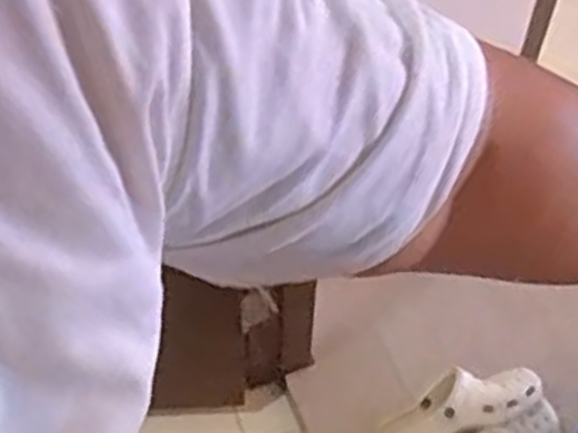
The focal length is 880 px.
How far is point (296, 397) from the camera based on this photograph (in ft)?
4.375

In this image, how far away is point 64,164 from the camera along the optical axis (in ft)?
0.627

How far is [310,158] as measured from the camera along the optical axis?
0.857 feet

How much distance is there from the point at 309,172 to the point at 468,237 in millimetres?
134

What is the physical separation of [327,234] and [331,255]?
16 mm

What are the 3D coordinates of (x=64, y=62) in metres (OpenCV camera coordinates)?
(-0.046, -0.031, 0.185)

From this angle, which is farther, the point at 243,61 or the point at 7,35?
the point at 243,61

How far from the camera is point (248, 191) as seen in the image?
253 mm

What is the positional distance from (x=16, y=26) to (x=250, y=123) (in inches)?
2.78

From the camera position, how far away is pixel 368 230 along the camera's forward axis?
297 mm

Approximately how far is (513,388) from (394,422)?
0.184 metres

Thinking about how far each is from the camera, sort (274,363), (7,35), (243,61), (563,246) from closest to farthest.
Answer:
(7,35) → (243,61) → (563,246) → (274,363)

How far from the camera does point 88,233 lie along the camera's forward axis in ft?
0.661

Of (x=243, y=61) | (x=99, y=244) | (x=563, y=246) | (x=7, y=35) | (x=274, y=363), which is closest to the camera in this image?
(x=7, y=35)

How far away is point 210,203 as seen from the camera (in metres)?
0.244

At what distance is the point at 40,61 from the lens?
182 millimetres

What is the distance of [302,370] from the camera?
1.346 m

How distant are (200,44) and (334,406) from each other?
1.155 meters

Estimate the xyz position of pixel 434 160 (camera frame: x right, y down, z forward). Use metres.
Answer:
(0.051, -0.019, 0.304)

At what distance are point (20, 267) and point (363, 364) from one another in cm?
120.8

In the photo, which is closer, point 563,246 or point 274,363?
point 563,246

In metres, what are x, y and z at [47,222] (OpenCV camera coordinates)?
(-0.052, 0.002, 0.194)

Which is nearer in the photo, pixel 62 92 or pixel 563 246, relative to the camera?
pixel 62 92
